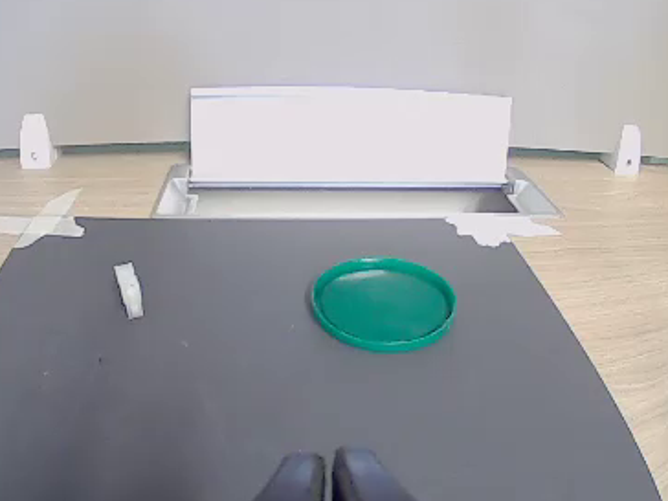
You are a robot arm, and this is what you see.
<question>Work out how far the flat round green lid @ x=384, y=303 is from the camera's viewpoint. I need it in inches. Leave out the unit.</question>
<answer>12.3</answer>
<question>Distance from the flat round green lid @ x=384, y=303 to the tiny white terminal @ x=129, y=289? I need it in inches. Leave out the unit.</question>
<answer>6.0</answer>
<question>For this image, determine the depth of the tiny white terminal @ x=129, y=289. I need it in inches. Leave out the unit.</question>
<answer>10.9</answer>
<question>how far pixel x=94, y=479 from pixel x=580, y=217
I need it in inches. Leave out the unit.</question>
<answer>17.1</answer>
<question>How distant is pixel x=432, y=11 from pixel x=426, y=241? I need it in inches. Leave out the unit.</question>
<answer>8.7</answer>
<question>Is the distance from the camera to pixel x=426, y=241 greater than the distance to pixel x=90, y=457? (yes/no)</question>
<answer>Yes</answer>
